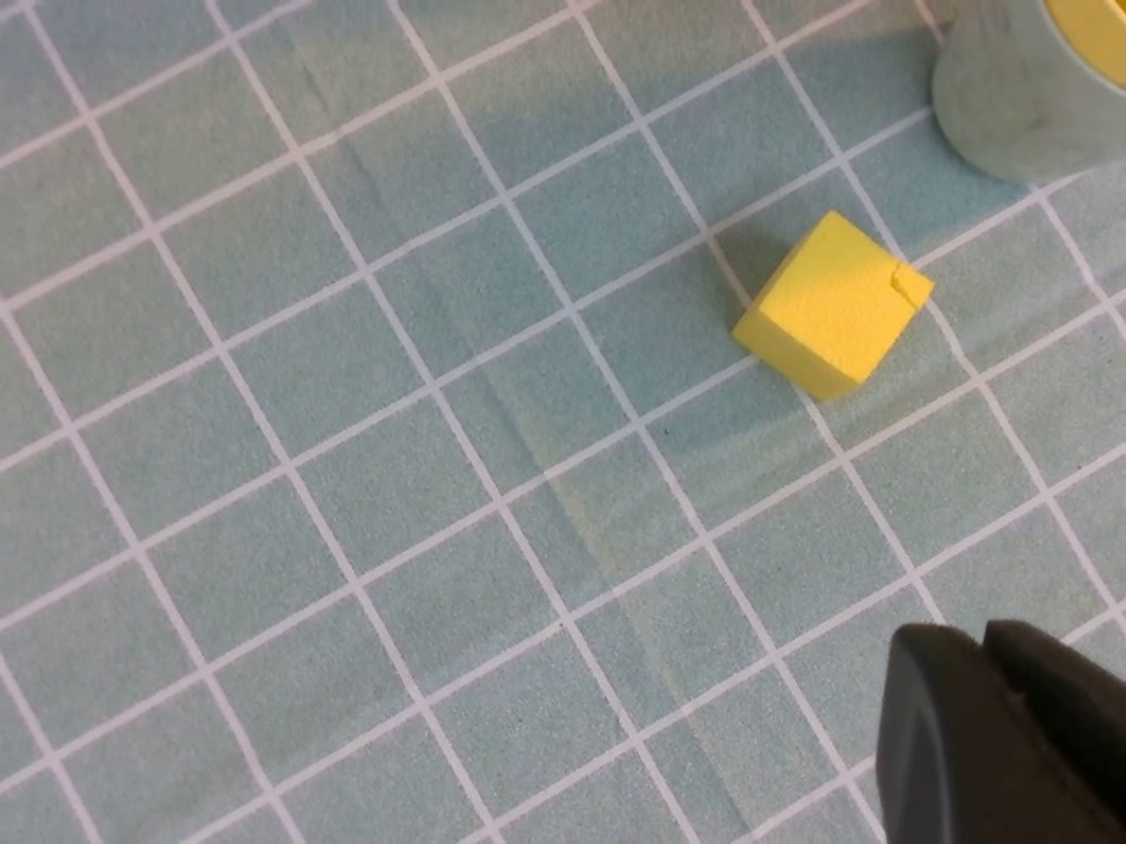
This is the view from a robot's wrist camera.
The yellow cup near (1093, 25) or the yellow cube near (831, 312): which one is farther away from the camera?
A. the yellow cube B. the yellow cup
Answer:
A
